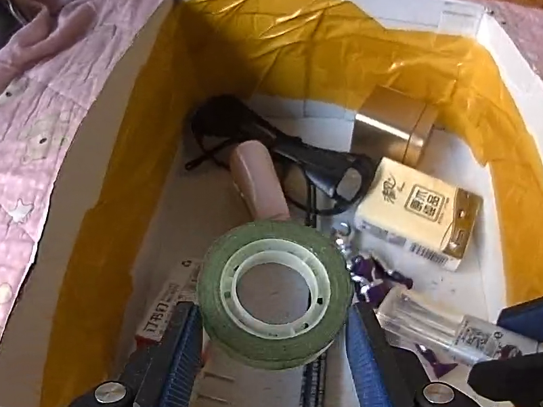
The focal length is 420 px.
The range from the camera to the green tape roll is 11 cm.
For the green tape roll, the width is 5 cm.
